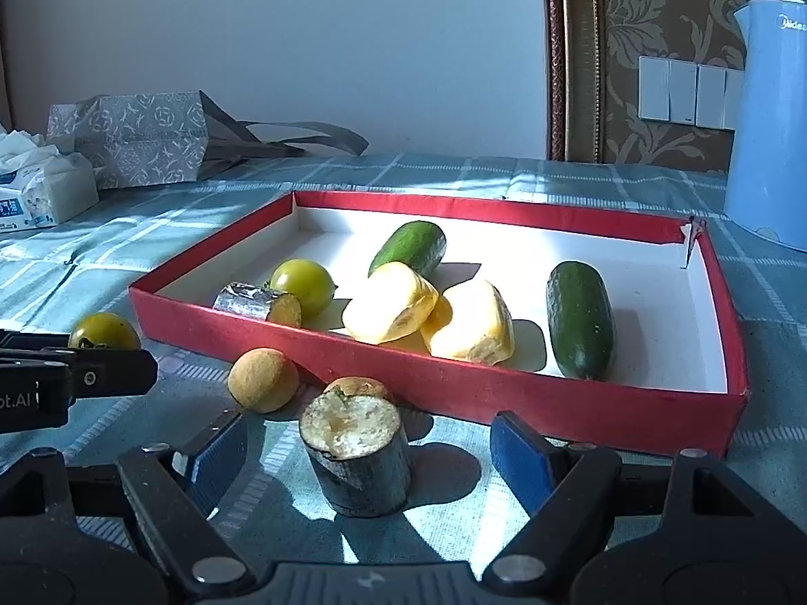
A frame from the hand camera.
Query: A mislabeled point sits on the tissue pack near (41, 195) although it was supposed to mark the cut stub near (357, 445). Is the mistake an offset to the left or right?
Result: left
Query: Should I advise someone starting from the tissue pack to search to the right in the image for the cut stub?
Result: yes
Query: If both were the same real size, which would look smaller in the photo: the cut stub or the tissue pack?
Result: the tissue pack
